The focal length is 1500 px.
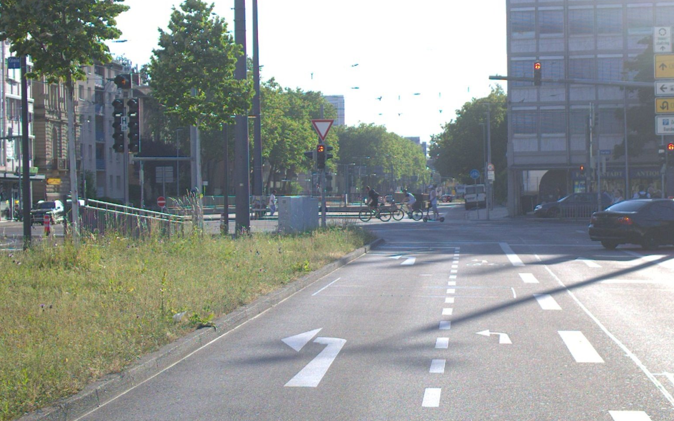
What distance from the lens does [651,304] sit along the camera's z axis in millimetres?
20383

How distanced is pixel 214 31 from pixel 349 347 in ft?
57.4

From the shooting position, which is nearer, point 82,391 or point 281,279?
point 82,391

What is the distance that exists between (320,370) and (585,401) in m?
2.71

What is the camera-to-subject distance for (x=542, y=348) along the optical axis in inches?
581

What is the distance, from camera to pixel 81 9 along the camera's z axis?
2105 cm

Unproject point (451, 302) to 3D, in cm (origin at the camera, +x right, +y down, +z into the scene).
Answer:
(156, 125, 2038)

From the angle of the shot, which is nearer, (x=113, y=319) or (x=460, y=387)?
(x=460, y=387)

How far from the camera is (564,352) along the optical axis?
562 inches

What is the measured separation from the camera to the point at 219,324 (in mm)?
15441

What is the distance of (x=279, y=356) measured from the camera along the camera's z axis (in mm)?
13768

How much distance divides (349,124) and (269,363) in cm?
3810

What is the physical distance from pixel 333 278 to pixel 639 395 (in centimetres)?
1483

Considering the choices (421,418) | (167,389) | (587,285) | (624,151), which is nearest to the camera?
(421,418)

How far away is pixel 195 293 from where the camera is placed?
18864mm

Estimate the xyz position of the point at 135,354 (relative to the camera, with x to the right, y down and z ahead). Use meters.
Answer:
(-1.63, 1.16, 12.18)

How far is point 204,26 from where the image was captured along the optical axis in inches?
1232

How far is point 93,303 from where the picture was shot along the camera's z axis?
16897 millimetres

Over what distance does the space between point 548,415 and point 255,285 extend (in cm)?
1112

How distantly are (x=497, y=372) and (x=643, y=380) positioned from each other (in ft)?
4.14

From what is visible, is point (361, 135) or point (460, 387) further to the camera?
point (361, 135)

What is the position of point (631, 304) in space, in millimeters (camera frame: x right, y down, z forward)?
(4018, 1272, 20429)

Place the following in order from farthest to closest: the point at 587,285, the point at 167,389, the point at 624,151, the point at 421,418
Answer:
1. the point at 624,151
2. the point at 587,285
3. the point at 167,389
4. the point at 421,418
